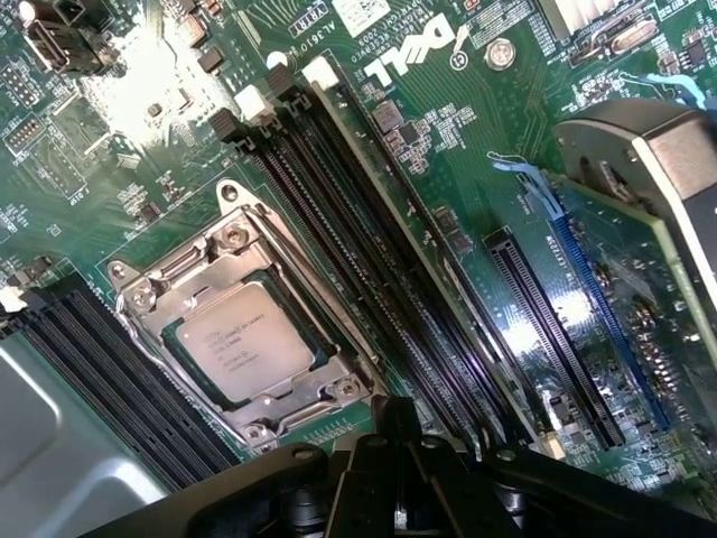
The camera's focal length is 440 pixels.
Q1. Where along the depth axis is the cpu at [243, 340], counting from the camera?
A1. 16.2 cm

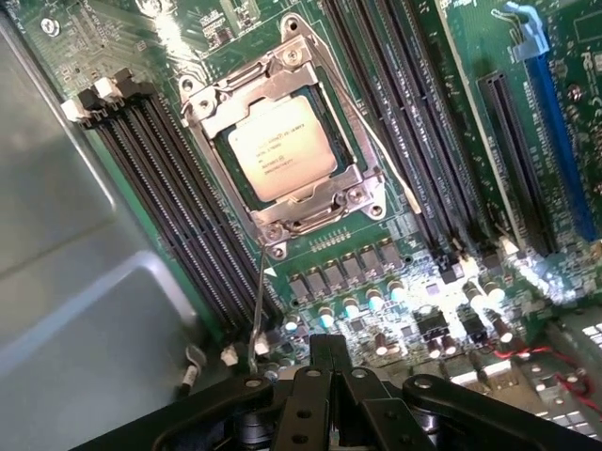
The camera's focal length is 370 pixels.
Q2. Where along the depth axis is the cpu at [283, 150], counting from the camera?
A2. 17.5 cm

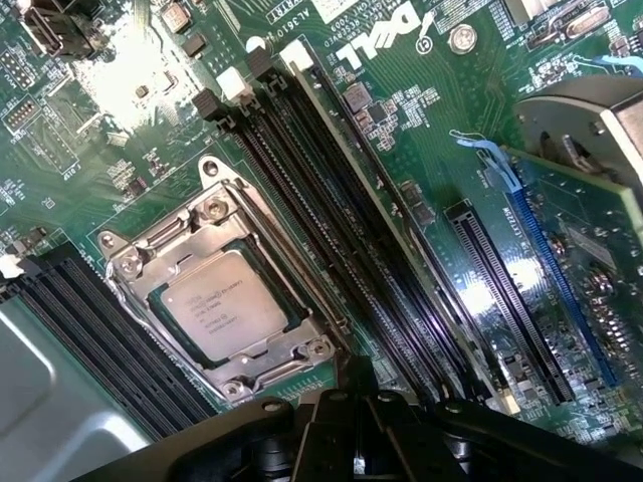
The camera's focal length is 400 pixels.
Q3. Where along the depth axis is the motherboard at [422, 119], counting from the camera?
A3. 13.1 cm

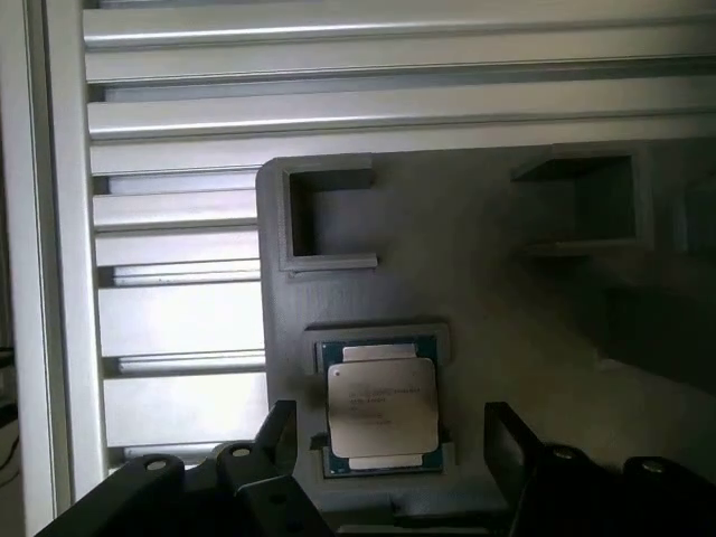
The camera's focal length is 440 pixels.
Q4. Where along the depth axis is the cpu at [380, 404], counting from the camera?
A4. 16.7 cm

